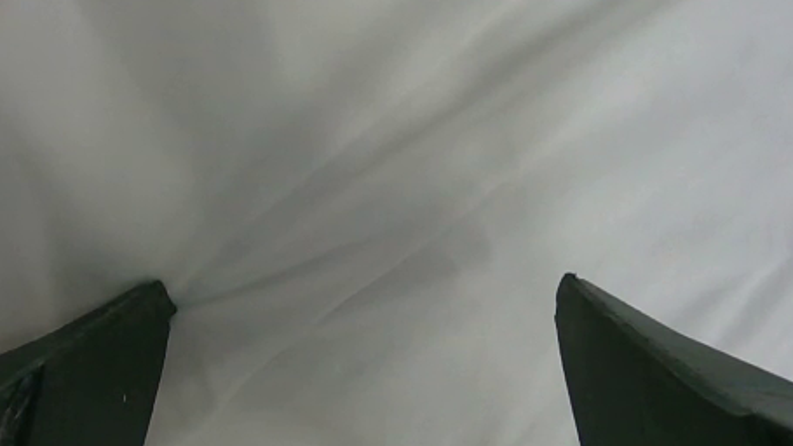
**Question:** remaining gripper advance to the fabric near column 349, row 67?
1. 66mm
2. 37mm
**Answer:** 2

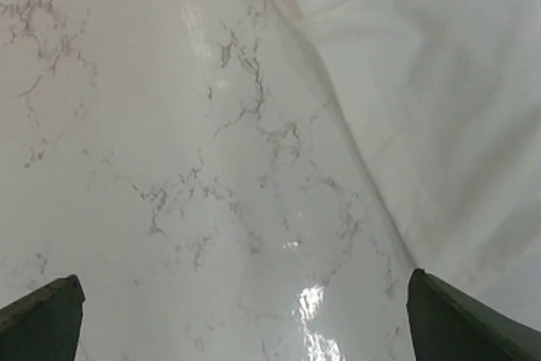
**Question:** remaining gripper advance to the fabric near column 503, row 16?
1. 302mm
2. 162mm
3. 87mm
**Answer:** 2

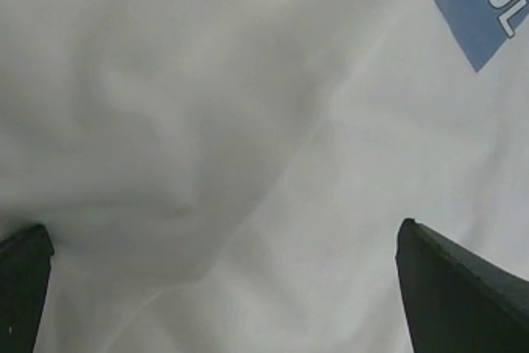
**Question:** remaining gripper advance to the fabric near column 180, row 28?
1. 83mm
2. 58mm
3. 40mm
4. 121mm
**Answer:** 3

